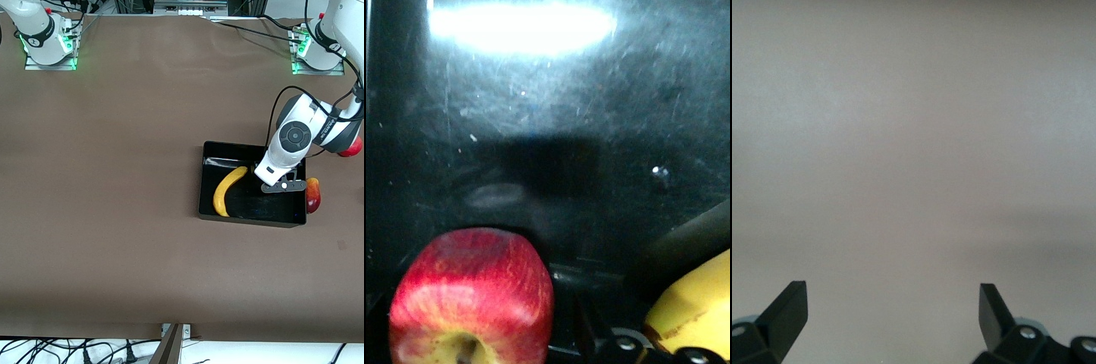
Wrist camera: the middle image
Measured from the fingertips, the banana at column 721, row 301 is 4in away.
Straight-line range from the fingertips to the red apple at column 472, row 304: 2in.
